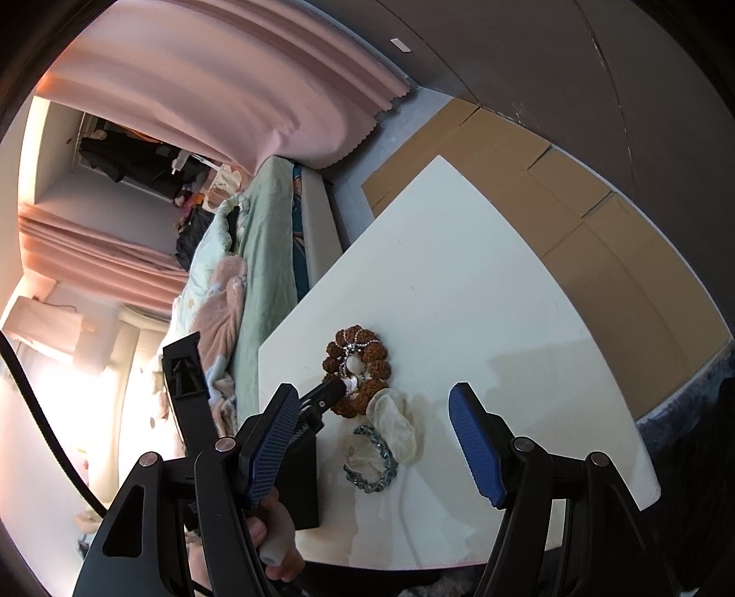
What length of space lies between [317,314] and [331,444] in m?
0.168

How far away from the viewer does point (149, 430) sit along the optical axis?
1283 millimetres

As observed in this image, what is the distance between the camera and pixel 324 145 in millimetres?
1284

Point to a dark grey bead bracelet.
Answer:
(373, 486)

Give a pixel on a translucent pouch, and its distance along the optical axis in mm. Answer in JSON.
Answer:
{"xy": [395, 422], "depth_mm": 217}

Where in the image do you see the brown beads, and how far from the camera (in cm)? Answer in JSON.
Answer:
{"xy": [376, 367], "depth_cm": 24.0}

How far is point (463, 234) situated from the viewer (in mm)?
223

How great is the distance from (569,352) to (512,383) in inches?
1.66

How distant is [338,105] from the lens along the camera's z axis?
113.7 cm

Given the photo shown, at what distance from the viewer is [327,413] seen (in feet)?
0.957

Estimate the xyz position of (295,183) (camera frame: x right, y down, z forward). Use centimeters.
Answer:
(-34.9, -60.6, 115.9)

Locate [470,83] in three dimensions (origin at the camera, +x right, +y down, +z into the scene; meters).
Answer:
(0.347, -0.823, 0.705)

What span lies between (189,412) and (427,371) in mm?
171

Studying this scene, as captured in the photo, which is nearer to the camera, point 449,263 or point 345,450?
point 449,263

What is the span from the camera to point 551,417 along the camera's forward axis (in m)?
0.133

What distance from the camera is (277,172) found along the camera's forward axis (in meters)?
1.095

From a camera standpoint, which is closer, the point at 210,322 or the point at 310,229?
the point at 210,322

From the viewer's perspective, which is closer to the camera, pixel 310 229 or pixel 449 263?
pixel 449 263

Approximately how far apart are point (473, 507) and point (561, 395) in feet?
0.303

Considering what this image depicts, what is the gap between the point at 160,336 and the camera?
2045 millimetres
